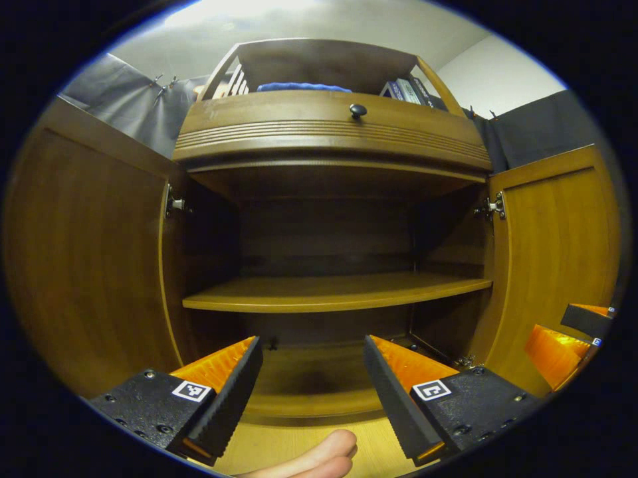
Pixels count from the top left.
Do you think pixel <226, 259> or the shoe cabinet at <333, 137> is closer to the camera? The shoe cabinet at <333, 137>
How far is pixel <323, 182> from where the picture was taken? 36.1 centimetres
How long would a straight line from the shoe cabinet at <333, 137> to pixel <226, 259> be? 37.7 centimetres
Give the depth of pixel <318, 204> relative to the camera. 57.6 centimetres
